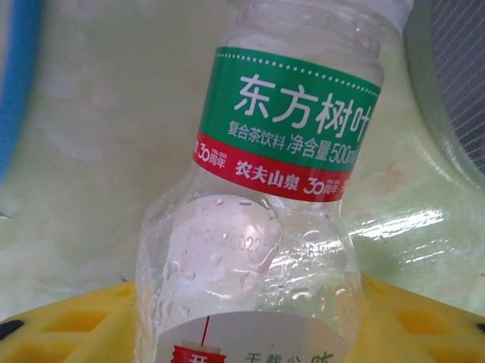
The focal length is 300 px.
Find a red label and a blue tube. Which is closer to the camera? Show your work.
Red label: at (258, 173), depth: about 7.1 cm
Blue tube: at (27, 17), depth: about 10.2 cm
Compare the depths: 7.1 < 10.2
Closer to the camera: red label
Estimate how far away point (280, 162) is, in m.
0.070
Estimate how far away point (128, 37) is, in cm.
10.9
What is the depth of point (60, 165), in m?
0.123
